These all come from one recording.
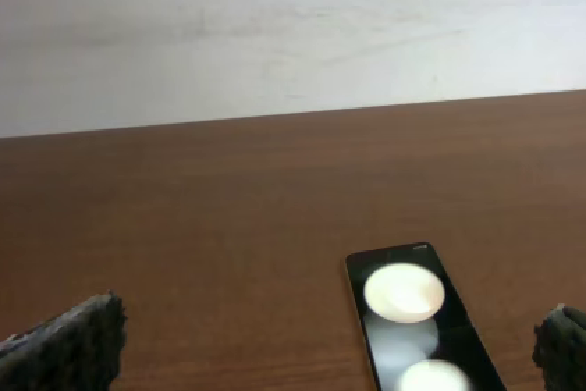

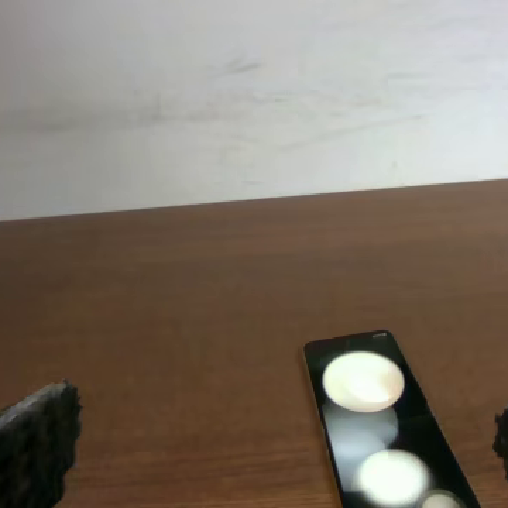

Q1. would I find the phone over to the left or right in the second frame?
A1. Right

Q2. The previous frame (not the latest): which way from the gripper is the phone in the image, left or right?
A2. Right

